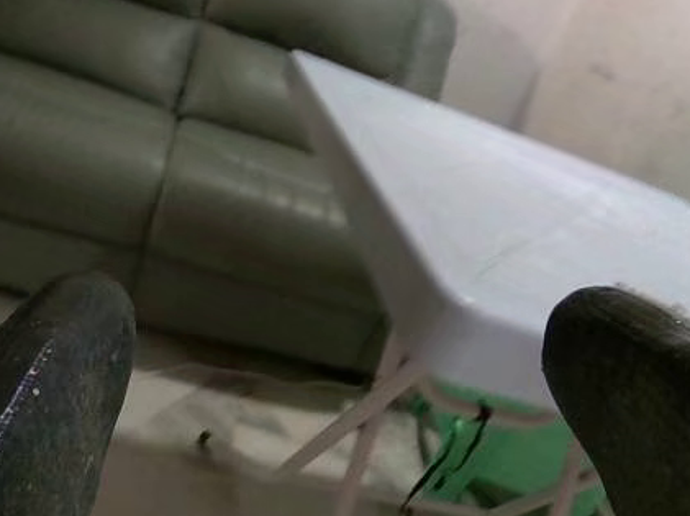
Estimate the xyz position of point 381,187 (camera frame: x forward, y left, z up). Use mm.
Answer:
(470, -25, 49)

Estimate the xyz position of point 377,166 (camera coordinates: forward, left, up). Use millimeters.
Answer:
(527, -26, 72)

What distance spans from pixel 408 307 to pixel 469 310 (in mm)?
42

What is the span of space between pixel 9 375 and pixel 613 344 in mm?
72

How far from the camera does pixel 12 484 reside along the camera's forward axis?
0.059m

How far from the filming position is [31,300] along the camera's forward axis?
0.082 metres

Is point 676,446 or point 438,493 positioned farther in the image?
point 438,493

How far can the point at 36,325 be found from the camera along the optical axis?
2.93 inches

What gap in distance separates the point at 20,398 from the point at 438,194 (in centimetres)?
47.5

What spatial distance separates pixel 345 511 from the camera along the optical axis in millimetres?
797

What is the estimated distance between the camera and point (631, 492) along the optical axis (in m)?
0.083

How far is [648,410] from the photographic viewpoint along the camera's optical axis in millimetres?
79

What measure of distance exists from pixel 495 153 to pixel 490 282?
430 millimetres

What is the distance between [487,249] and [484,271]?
49 millimetres

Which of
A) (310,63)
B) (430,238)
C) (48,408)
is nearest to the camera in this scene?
(48,408)

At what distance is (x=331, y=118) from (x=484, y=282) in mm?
299

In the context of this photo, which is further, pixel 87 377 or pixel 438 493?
pixel 438 493

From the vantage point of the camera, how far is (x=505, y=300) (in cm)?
35.2

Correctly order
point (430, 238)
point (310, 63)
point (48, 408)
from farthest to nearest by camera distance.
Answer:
1. point (310, 63)
2. point (430, 238)
3. point (48, 408)

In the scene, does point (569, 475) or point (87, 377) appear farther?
point (569, 475)

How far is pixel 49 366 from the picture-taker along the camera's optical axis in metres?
0.069

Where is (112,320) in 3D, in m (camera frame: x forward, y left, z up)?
(0.087, 0.031, -0.008)

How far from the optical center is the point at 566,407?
0.099m
